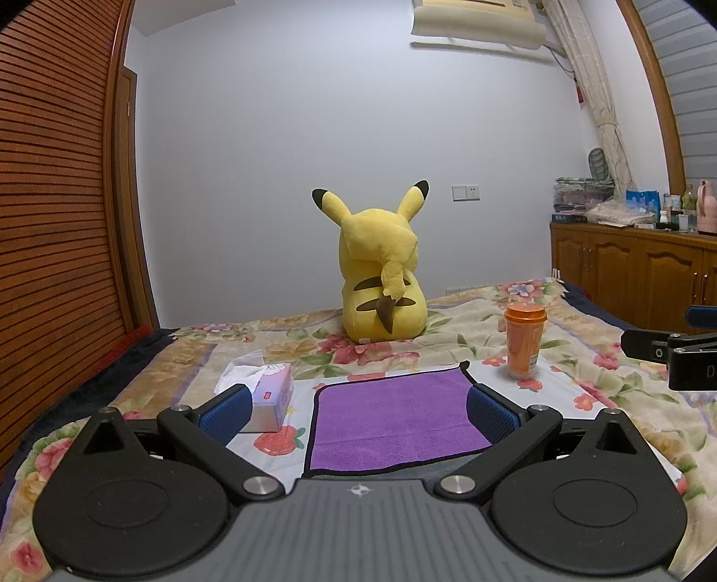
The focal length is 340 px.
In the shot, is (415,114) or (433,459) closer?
(433,459)

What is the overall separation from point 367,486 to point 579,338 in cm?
89.5

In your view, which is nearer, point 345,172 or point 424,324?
point 424,324

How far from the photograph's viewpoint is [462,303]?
112.0 cm

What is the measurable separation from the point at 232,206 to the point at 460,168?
53.41 inches

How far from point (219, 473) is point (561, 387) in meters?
0.616

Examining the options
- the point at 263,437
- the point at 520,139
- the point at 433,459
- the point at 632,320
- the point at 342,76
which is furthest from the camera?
the point at 520,139

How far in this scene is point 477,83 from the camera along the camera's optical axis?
1652 millimetres

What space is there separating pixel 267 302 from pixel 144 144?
4.444 feet

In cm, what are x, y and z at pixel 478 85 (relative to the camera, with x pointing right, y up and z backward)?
(72.7, 141.0, -165.5)

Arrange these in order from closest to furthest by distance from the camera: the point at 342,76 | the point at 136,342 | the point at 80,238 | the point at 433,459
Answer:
the point at 433,459 < the point at 80,238 < the point at 136,342 < the point at 342,76

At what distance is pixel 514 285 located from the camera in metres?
1.213

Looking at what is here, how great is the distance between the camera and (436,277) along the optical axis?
1958 mm

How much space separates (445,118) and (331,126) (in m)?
0.677

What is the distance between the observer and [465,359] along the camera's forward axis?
0.741 m

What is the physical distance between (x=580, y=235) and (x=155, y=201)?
255.1 centimetres

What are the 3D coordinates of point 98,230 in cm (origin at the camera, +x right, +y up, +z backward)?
(-77.9, 23.2, -73.2)

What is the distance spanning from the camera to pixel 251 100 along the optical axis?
1.604 metres

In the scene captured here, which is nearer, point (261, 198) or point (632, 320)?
point (632, 320)

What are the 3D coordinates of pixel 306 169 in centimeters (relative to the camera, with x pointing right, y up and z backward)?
(-31.6, 78.9, -174.5)

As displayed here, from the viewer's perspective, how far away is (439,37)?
155.0 centimetres

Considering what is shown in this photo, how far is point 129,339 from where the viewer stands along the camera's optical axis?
32.30 inches

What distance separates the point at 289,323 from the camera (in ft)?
3.737
